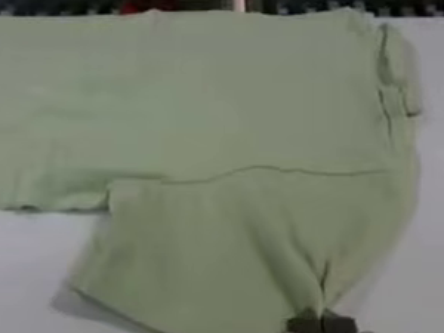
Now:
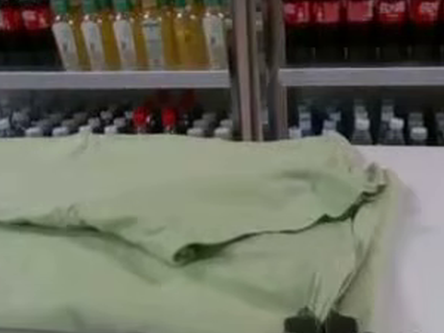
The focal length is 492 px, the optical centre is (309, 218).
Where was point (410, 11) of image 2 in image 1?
out of view
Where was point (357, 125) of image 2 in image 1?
hidden
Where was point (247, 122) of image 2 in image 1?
hidden
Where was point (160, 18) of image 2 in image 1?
out of view
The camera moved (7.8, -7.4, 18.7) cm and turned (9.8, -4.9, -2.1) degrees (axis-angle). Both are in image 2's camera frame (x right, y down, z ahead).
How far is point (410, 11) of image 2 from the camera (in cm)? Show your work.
Same point in image 1: out of view, so can't triangulate
Depth ≈ 107.1 cm
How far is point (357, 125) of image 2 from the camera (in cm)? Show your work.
Same point in image 1: hidden, so can't triangulate
Depth ≈ 118.0 cm
